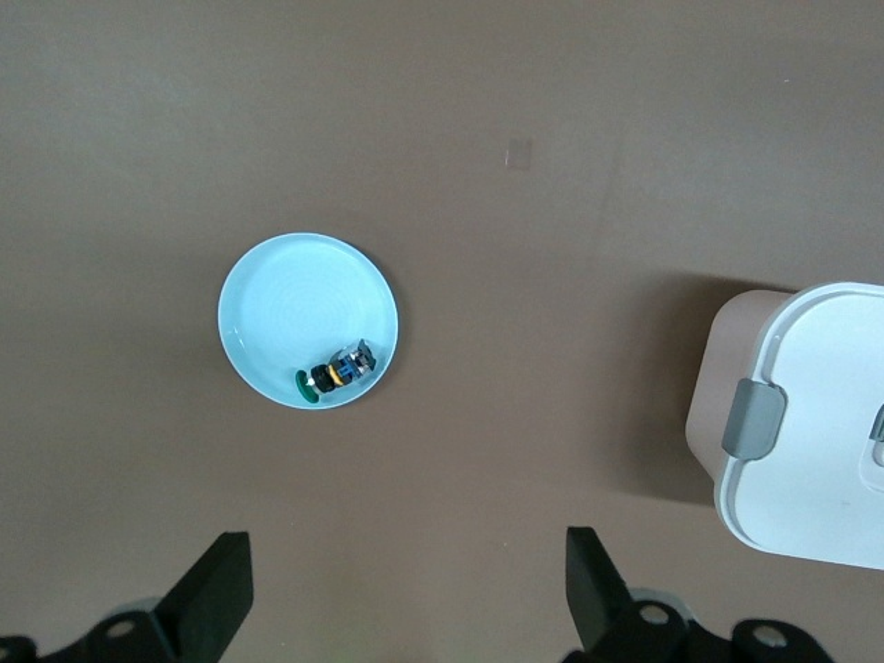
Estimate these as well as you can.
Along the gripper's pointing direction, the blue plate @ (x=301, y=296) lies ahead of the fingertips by 40 centimetres.
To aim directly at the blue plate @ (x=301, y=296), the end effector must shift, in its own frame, up.
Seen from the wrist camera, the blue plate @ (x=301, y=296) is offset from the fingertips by 14 centimetres to the left.
